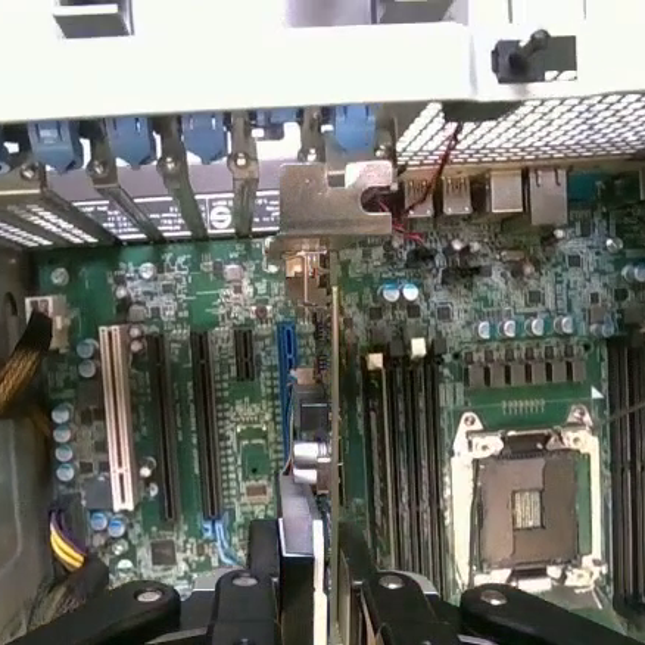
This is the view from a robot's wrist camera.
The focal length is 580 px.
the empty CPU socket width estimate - 4.8 cm.
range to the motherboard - 28.1 cm.
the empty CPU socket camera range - 28.7 cm.
